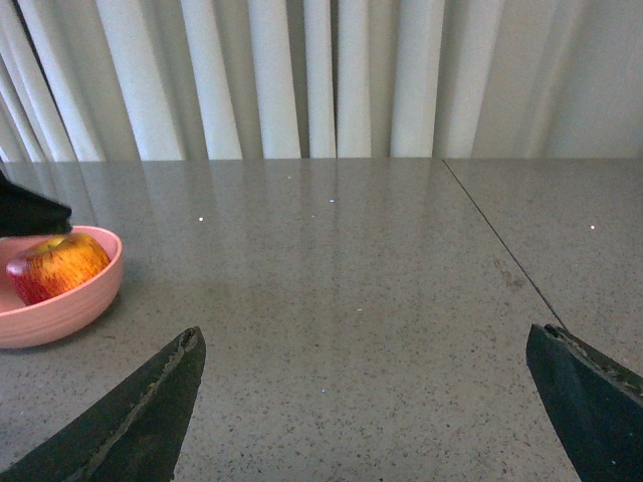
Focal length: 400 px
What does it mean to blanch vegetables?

Boil briefly, then chill quickly.

What's the depth to the bowl at pixel column 60, row 312 (cm)?

29cm

Which one is less deep in the scene, the spot at column 422, row 281 or the apple at pixel column 58, row 267?

The apple at pixel column 58, row 267

Given the spot at column 606, row 351 and the spot at column 508, row 206, return the one farther from the camera.

The spot at column 508, row 206

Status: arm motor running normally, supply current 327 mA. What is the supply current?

The supply current is 327 mA.

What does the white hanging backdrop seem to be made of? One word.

Fabric

Tell me by how much the spot at column 478, row 312 is farther from the camera than the spot at column 64, row 409. (Unit: cm)

8cm

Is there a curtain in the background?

Yes, a white one.

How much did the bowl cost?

I can't tell the bowl's price from a photo.

